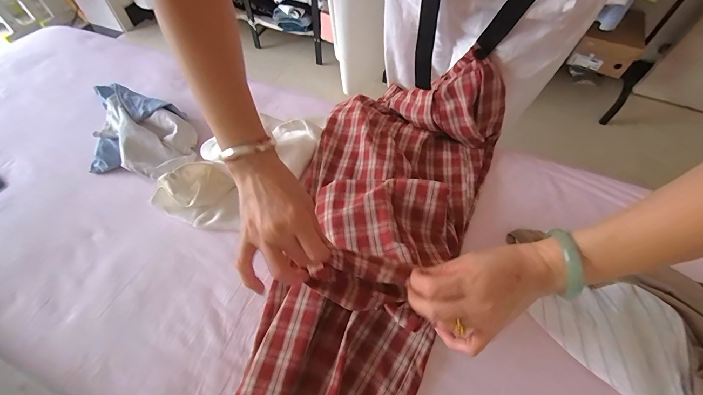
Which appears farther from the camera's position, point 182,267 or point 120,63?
point 120,63

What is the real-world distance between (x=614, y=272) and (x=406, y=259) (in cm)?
20.2

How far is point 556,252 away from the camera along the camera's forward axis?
0.967ft

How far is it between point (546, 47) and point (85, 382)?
797 millimetres

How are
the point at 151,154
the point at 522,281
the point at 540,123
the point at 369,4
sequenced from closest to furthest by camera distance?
the point at 522,281, the point at 151,154, the point at 369,4, the point at 540,123

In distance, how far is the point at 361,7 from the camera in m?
1.050

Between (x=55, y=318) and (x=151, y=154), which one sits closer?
(x=55, y=318)

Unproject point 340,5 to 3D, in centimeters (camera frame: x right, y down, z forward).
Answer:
(-3.6, -63.0, 102.6)

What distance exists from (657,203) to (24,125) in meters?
1.009

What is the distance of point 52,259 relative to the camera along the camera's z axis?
19.62 inches

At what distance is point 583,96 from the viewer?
57.75 inches

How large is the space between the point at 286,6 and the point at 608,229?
4.808 feet

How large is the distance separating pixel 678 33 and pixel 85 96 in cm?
203.9

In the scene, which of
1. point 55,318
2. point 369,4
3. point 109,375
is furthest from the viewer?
point 369,4

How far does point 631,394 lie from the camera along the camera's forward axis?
1.287 ft

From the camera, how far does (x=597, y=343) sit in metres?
0.420

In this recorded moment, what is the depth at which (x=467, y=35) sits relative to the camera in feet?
1.835

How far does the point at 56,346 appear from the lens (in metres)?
0.425

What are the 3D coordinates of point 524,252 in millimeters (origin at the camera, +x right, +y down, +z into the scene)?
(170, 55, 308)

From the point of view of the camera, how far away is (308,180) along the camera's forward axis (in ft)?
1.874

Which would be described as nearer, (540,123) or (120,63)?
(120,63)

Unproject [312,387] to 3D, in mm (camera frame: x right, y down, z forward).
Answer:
(-51, 249, 409)

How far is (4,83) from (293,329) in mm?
899
